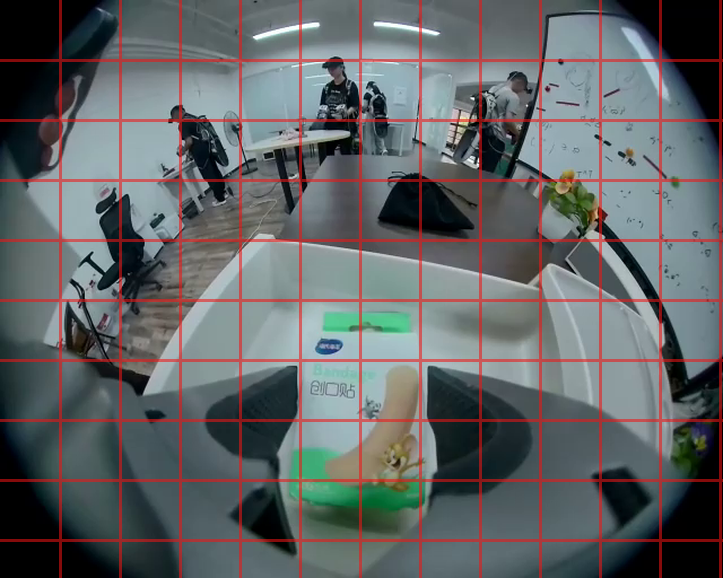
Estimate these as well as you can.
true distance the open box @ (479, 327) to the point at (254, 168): 450 cm.
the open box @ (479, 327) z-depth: 12 cm.
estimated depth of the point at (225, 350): 10 cm.
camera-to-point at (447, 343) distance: 13 cm.
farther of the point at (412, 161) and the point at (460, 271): The point at (412, 161).
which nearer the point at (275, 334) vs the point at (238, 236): The point at (275, 334).
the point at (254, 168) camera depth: 291 cm.
